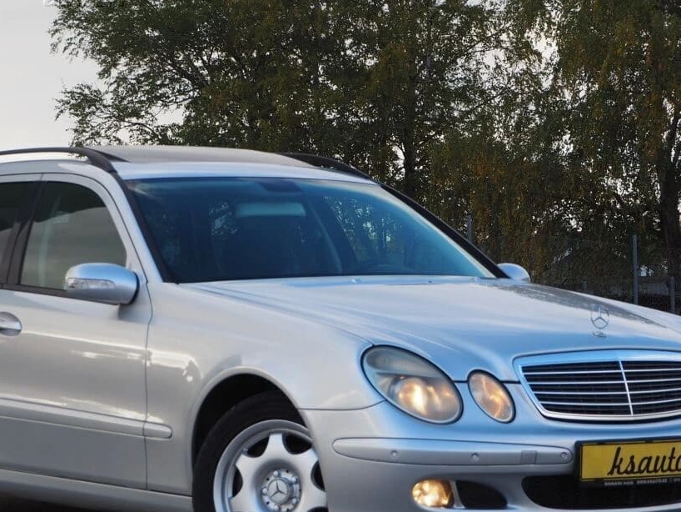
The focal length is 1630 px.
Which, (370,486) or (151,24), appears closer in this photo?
(370,486)

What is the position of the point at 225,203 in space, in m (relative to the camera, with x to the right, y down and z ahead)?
(-0.47, -0.22, 6.63)

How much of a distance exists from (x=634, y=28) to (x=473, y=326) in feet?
97.5

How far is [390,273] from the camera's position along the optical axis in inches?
259

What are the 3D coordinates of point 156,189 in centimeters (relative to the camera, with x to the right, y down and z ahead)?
(-75, -27, 665)

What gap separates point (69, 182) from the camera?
689 cm

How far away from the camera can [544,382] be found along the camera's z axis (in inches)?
211

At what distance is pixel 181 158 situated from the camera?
7.10 meters

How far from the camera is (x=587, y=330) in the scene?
566 cm

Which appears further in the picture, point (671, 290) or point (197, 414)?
point (671, 290)

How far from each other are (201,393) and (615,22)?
30.2 metres

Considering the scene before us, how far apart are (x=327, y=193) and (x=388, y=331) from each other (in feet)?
5.55

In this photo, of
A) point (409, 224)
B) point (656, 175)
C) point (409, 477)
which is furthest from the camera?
point (656, 175)

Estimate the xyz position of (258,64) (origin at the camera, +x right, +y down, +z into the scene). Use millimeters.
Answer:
(-2378, -5533, 47332)

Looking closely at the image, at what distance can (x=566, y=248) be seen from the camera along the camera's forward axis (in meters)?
35.4

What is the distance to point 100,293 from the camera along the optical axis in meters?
6.03

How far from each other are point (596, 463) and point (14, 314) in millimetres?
2570

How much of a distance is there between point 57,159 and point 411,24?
38.0m

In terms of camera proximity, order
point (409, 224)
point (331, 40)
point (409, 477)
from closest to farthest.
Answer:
point (409, 477) → point (409, 224) → point (331, 40)

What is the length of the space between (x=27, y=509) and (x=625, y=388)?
3603 mm

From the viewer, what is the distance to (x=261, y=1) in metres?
44.7

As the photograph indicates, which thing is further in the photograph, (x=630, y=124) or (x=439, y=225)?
(x=630, y=124)

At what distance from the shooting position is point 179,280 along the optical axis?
6150mm
